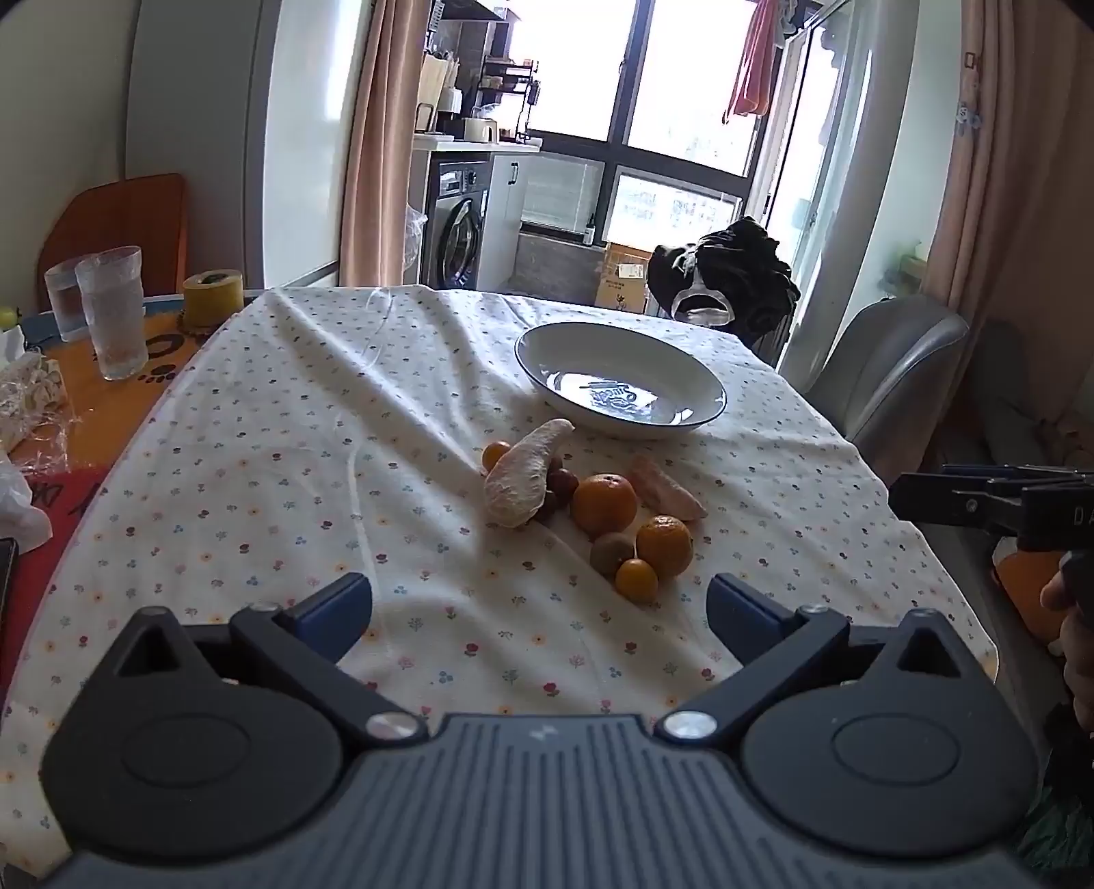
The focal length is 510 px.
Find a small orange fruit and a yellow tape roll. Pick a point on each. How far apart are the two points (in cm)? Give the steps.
Small orange fruit: at (662, 541), depth: about 29.7 cm
Yellow tape roll: at (210, 295), depth: about 48.5 cm
Difference across the image: about 52.0 cm
Depth difference = 48.5 - 29.7 = 18.8 cm
Total distance = sqrt(difference across the image^2 + depth difference^2) = sqrt(52.0^2 + 18.8^2) = 55.3 cm
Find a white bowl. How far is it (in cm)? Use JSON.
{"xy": [617, 381], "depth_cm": 51.9}
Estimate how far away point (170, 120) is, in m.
0.74
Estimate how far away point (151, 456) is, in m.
0.30
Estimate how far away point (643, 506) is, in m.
0.37
